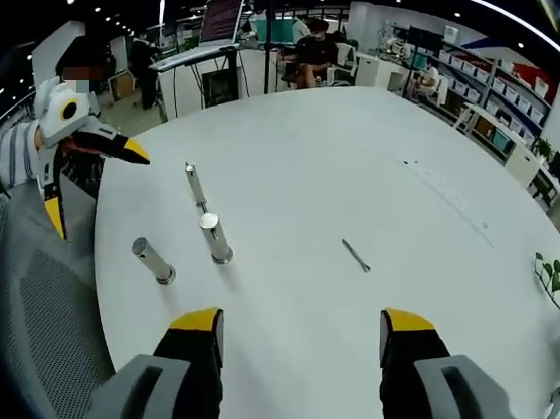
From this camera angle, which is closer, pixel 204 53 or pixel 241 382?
pixel 241 382

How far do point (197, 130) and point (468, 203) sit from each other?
0.623 metres

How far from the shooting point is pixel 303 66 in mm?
1727

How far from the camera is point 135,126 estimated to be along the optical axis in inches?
89.51

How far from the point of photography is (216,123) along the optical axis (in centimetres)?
47.4

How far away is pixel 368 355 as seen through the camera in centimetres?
15.9

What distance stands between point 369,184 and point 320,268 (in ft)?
0.596

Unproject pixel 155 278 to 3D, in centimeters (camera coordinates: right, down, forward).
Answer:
(-14.7, 7.9, 20.9)

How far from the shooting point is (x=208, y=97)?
77.37 inches

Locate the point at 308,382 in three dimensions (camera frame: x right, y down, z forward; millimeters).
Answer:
(23, 156, 144)

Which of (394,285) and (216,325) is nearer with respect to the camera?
(216,325)

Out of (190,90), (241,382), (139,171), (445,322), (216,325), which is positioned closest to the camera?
(216,325)

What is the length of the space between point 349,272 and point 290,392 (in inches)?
5.67

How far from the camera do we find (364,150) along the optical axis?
40.4 centimetres

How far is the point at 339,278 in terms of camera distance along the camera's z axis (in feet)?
0.717

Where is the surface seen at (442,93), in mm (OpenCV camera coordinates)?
(3029, -2257, 2703)

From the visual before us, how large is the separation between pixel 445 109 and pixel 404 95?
1.309m

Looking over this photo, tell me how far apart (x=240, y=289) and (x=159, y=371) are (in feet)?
0.534

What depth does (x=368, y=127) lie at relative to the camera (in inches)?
19.30

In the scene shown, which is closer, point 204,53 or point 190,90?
point 204,53

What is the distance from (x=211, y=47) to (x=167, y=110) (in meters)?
1.565

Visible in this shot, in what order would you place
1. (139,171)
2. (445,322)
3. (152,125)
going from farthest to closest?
(152,125), (139,171), (445,322)

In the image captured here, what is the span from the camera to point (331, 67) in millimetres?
1936
